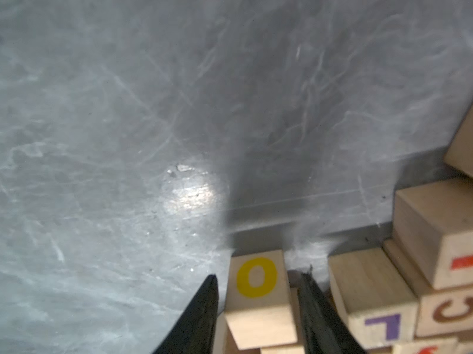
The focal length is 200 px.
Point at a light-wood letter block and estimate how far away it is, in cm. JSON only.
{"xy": [258, 312], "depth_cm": 8.7}
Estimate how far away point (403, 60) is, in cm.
7.3
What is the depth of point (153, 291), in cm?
12.3
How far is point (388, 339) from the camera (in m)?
0.092
